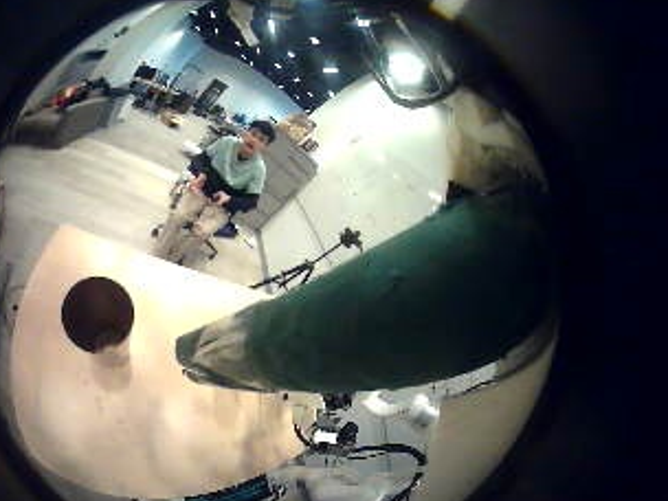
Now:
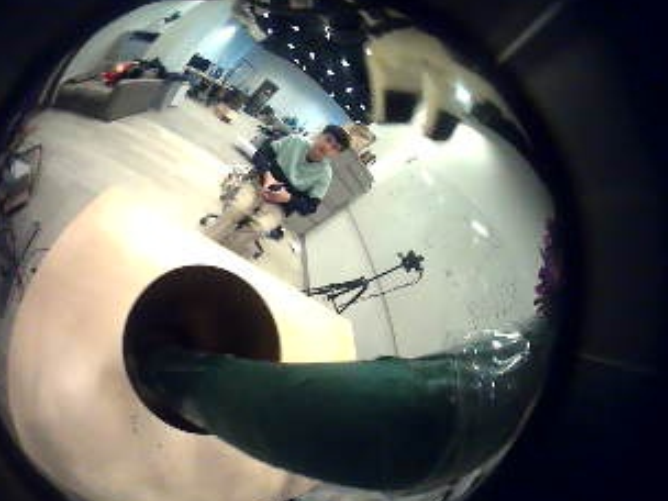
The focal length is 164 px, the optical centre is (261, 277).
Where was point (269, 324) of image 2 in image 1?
[129, 304]
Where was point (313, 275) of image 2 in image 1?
[269, 266]
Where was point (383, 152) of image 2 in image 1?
[325, 137]
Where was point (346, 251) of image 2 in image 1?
[297, 238]
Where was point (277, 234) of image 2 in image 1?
[232, 232]
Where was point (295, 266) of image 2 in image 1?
[252, 261]
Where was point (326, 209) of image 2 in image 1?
[276, 201]
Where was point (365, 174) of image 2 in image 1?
[309, 161]
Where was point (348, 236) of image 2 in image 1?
[298, 223]
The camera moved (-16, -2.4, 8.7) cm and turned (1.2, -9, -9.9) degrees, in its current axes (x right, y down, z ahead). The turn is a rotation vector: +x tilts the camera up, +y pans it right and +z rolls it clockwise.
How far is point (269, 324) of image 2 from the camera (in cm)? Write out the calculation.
Same point in image 1: (129, 304)
Lens distortion: too large to triangulate
Estimated depth ≈ 12.6 cm
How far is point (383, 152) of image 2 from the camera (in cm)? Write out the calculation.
Same point in image 1: (325, 137)
Lens distortion: too large to triangulate
Estimated depth ≈ 162.1 cm
